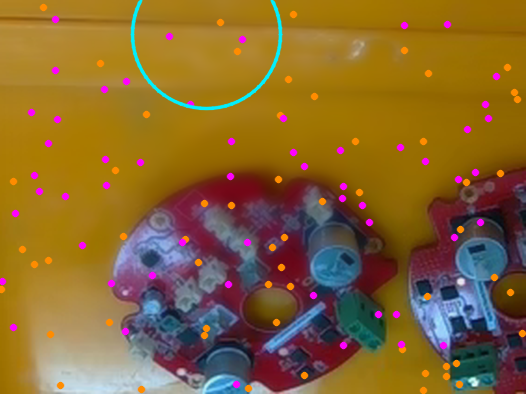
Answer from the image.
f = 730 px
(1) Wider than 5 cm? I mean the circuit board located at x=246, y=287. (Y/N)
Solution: Y
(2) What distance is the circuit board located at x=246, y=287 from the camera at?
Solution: 24.7 cm
